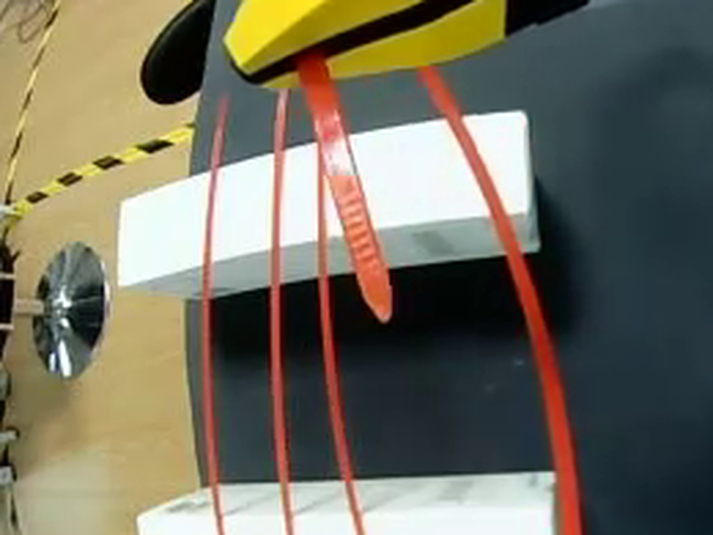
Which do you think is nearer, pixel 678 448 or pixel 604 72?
pixel 678 448

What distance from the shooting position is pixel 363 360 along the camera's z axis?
1.413 ft

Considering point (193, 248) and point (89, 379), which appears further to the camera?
point (89, 379)

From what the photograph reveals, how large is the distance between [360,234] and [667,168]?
36.9 centimetres

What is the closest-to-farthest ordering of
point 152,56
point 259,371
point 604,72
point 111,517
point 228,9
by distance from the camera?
point 604,72, point 259,371, point 228,9, point 152,56, point 111,517

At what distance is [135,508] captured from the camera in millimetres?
1434

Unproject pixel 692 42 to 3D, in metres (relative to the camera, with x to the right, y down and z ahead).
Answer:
(0.240, -0.199, 0.391)

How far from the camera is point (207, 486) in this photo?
46.2 centimetres

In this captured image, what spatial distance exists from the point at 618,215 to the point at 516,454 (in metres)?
0.19

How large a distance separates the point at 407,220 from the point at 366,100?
190mm

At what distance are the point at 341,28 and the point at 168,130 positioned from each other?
5.392ft

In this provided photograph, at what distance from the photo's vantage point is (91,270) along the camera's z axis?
1591mm

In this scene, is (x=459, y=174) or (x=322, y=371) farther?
(x=322, y=371)

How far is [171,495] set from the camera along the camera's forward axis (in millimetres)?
1389

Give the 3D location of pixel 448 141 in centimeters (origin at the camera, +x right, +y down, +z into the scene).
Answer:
(4.7, -7.1, 32.1)

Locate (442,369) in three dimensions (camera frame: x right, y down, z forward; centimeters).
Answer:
(6.2, 7.3, 40.8)

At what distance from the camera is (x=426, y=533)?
286mm

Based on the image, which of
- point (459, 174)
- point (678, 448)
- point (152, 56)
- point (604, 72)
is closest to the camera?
point (459, 174)

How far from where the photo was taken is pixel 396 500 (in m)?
0.33

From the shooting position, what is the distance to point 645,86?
1.299 feet

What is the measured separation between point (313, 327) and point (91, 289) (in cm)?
136.1

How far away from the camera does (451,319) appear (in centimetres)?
41.2

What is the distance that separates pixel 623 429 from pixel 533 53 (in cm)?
30.1
